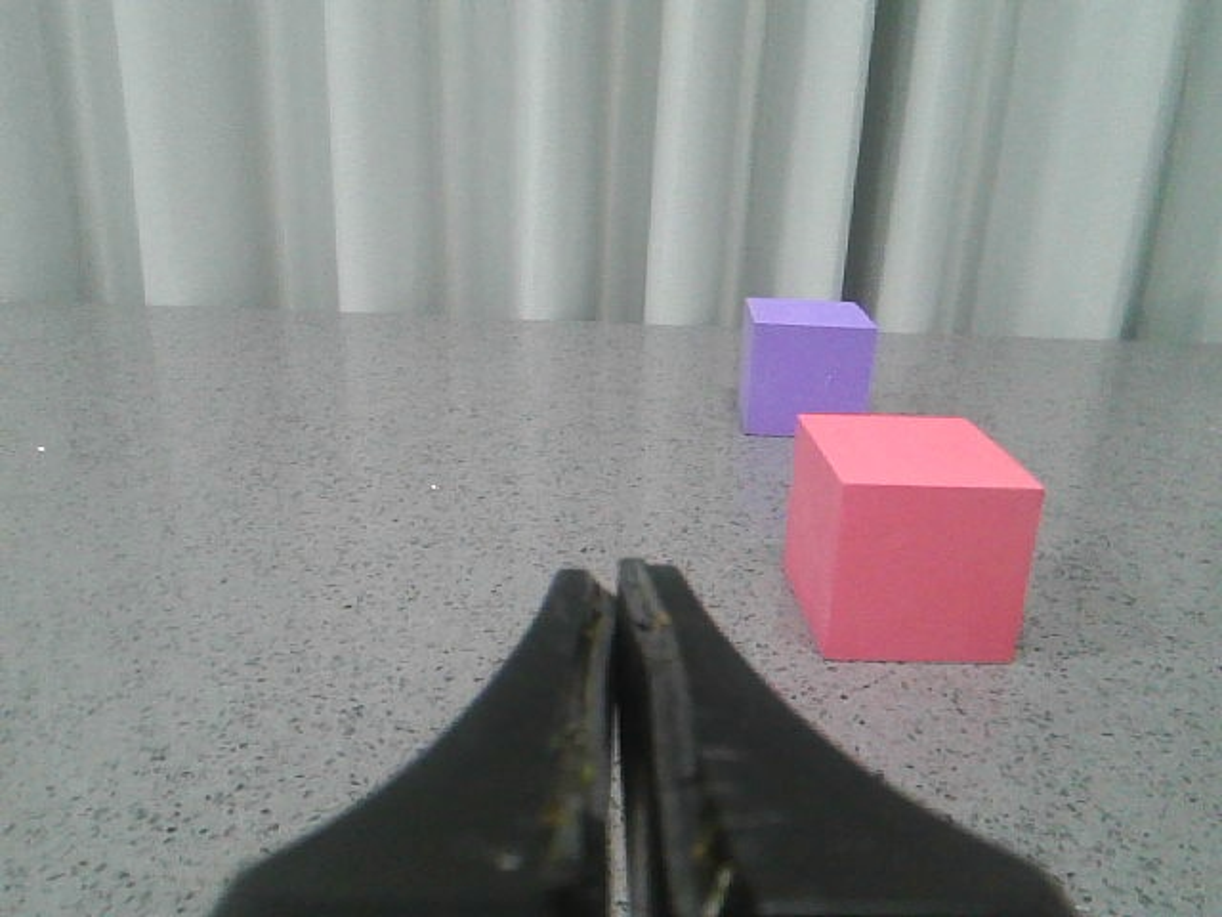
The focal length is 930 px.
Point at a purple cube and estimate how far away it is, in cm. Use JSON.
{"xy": [808, 348], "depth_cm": 46.3}
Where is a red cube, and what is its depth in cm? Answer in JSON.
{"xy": [913, 514], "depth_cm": 27.3}
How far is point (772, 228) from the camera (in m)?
0.697
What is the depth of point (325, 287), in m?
0.720
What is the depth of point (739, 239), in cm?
70.8
